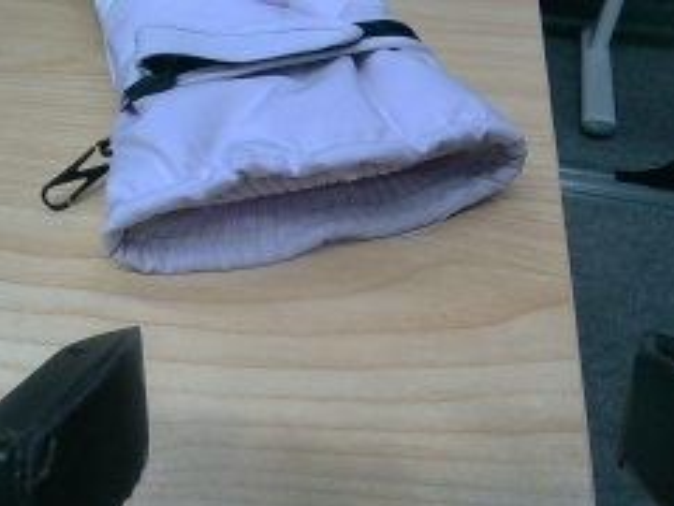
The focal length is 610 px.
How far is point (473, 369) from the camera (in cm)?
14.8
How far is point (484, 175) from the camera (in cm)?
18.0
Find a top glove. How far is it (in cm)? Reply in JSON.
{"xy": [304, 139], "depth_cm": 15.8}
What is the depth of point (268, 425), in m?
0.137
